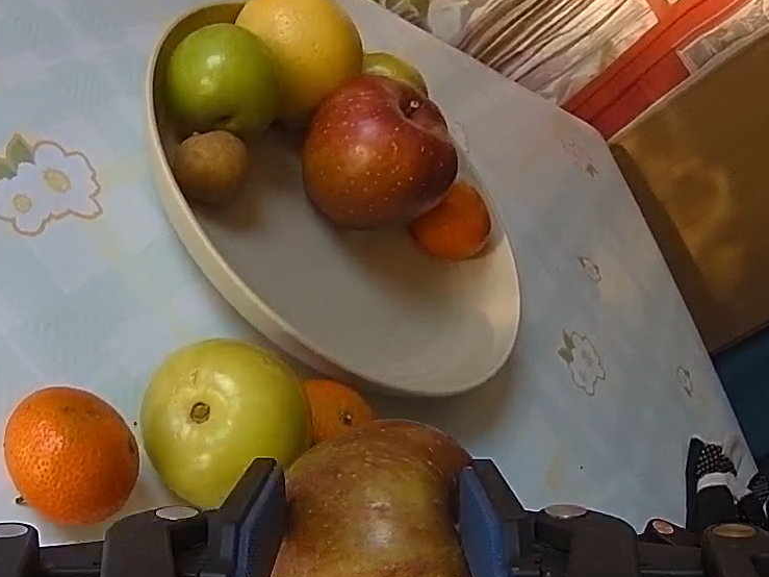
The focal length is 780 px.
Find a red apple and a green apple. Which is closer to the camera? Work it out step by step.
Red apple: at (380, 152), depth: about 28.5 cm
Green apple: at (225, 417), depth: about 19.7 cm
Comparison: 19.7 < 28.5
Answer: green apple
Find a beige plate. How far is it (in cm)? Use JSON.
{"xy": [386, 341], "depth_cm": 31.1}
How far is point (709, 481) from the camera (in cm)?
42.7
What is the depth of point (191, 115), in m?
0.273
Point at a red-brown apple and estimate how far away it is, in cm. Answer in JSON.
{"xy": [380, 570], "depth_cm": 14.1}
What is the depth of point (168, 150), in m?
0.267
